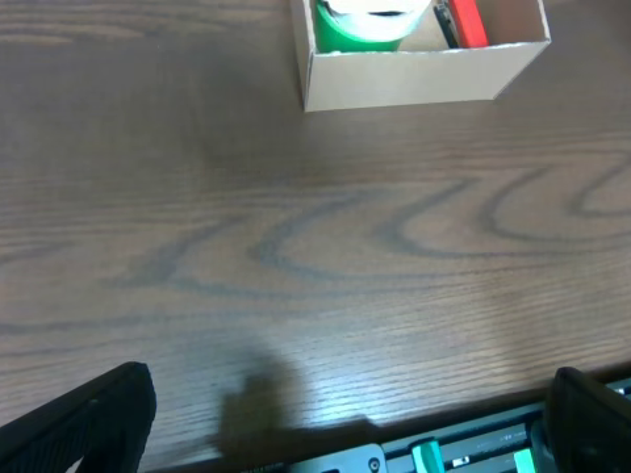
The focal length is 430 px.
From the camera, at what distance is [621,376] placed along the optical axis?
1.235ft

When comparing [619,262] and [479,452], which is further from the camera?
[619,262]

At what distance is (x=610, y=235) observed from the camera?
0.399 m

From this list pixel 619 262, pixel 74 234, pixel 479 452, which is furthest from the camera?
pixel 619 262

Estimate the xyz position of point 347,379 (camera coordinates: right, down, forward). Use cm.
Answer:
(2.8, 12.1, 36.2)

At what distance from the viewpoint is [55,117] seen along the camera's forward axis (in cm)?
38.3

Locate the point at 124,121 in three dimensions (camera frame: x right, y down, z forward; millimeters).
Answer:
(-167, -101, 386)

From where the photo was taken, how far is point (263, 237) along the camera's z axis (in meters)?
0.377

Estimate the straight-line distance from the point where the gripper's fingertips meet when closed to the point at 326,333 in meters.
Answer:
0.277

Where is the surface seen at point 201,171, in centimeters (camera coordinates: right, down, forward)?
(-9.9, -5.7, 38.3)

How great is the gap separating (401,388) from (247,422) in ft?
0.431

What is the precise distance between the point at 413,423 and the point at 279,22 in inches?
15.27

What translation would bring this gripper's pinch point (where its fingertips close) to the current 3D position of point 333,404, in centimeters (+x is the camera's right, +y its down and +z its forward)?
(0.9, 10.7, 26.3)

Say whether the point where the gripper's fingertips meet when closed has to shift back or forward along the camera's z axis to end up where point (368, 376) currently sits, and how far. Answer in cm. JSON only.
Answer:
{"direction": "forward", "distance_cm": 26.8}

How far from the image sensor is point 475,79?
1.204 ft

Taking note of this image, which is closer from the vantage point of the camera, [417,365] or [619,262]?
[417,365]

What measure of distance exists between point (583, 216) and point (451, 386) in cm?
21.3

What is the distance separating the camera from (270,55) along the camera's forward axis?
40.6cm

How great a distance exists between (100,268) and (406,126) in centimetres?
29.8

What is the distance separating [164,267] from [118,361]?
8.3 cm

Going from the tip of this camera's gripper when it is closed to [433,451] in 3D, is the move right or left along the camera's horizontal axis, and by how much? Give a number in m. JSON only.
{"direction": "right", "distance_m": 0.087}

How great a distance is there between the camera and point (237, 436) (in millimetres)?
349

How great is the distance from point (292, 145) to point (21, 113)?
231 millimetres

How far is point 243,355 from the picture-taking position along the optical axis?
36.0 cm

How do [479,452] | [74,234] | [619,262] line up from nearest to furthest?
[479,452] → [74,234] → [619,262]

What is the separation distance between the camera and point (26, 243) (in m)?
0.364

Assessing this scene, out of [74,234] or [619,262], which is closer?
[74,234]
